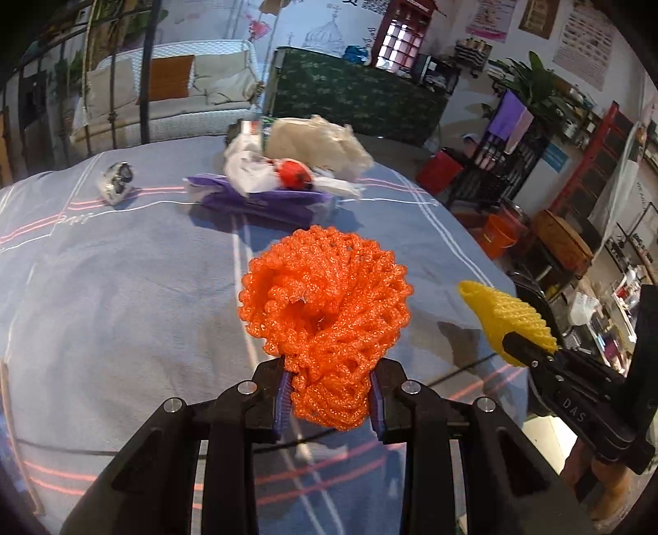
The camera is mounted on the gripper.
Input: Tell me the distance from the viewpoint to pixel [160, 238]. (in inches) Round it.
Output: I'd estimate 9 in.
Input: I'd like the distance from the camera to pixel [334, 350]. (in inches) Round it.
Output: Close to 4 in.
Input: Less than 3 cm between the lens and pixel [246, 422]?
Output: no
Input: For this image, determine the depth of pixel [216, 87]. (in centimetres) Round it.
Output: That's 107 cm.
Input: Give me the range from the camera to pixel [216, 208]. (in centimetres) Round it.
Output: I'd estimate 28 cm.
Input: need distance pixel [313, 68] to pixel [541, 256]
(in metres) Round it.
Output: Around 2.51 m.
